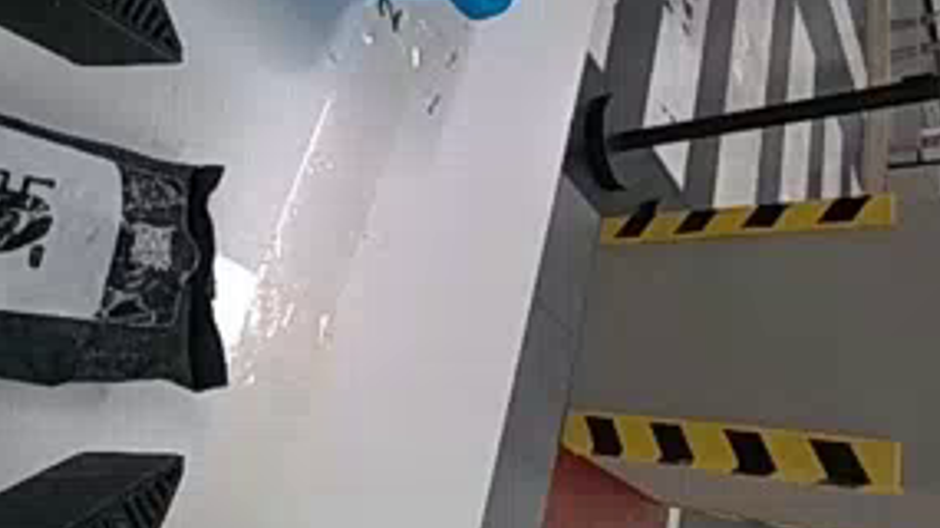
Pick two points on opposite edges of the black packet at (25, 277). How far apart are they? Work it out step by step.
Real span ~ 7.8 cm
Endpoints: (13, 377), (45, 128)
Span in the image = sqrt((45 - 13)**2 + (377 - 128)**2) = 251 px
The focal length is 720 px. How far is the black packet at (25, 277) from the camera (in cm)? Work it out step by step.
Depth = focal length * real span / span in the image = 720 * 7.8 / 251 = 22.4 cm
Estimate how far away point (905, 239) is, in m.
1.668
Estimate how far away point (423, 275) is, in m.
0.402
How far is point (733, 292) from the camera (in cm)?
186.2
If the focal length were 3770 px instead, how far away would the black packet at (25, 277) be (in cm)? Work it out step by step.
Depth = focal length * real span / span in the image = 3770 * 7.8 / 251 = 117.2 cm
